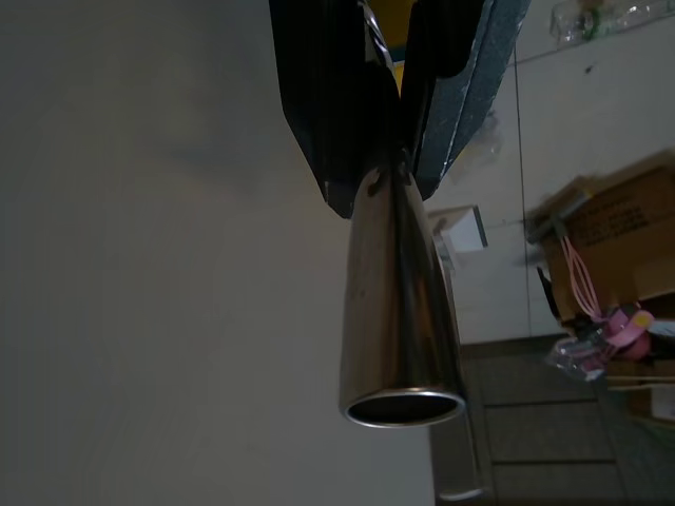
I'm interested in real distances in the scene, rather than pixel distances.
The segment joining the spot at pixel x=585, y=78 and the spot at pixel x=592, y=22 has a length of 0.127 m.
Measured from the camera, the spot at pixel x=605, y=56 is 0.861 m away.
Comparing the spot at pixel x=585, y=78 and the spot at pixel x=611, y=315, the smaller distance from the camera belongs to the spot at pixel x=585, y=78.
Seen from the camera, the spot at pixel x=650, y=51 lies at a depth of 0.852 m.
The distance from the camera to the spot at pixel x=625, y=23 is 0.803 m.
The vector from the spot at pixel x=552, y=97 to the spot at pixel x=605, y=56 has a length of 0.118 m.
